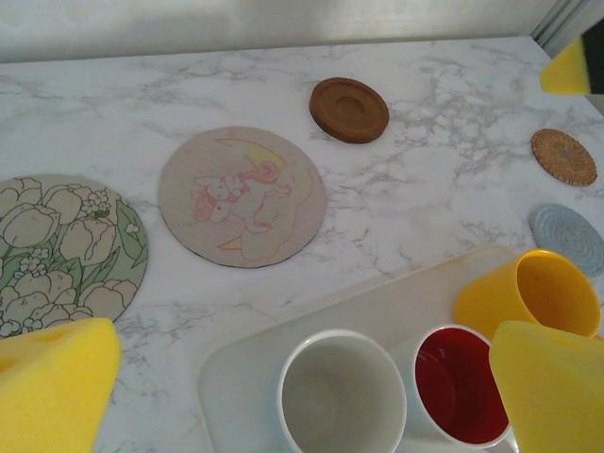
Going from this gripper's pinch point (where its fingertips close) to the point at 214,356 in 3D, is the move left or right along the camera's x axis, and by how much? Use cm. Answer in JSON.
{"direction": "left", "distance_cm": 7.3}

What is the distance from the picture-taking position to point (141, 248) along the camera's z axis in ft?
1.128

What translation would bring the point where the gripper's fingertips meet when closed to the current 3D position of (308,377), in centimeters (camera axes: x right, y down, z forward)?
(0.5, 10.0, 21.9)

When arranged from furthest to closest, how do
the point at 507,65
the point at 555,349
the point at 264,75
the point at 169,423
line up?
the point at 507,65 → the point at 264,75 → the point at 169,423 → the point at 555,349

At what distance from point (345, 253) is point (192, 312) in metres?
0.165

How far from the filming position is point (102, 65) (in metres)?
0.443

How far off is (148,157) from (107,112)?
7.7 centimetres

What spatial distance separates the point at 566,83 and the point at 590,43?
0.023 m

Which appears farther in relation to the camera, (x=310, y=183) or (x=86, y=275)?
(x=310, y=183)

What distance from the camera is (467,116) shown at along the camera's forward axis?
55.4cm

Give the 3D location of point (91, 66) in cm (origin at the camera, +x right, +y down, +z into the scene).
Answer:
(-25.1, -19.0, 43.8)

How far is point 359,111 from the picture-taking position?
0.496 m

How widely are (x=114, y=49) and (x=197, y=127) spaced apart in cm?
15.7

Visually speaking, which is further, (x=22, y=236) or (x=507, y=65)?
(x=507, y=65)

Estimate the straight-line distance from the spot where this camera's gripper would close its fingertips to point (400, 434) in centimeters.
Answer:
16.9

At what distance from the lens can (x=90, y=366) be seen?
8.4 centimetres

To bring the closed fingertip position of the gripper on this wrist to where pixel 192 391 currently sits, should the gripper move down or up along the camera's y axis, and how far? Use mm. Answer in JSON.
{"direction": "down", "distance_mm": 105}

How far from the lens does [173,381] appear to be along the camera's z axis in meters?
0.299

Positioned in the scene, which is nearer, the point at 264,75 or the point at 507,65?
the point at 264,75

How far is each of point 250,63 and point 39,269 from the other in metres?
0.355

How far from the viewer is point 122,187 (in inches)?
14.69

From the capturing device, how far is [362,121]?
48.6cm

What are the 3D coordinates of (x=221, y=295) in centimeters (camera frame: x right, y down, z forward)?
(-7.4, 6.6, 34.3)

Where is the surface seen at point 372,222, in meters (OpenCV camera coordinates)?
(0.081, -0.003, 0.421)

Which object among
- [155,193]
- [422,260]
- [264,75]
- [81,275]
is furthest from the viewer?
[264,75]

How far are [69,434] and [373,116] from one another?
1.576 feet

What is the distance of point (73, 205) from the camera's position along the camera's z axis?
0.350 m
